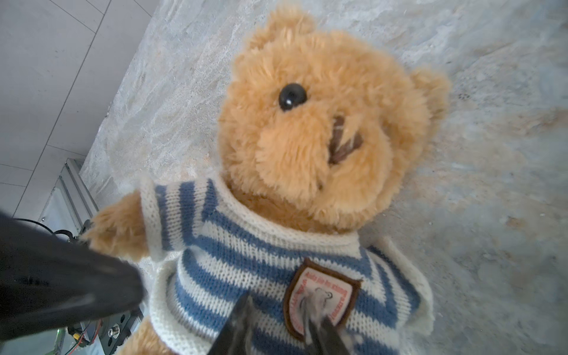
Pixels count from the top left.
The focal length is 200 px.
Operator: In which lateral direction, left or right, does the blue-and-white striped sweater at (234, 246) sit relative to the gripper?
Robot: left
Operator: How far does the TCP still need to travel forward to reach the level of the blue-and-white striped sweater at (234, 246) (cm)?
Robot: approx. 1.4 centimetres
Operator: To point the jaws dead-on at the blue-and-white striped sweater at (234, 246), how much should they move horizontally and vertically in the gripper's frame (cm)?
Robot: 1.8 centimetres left, 2.1 centimetres up
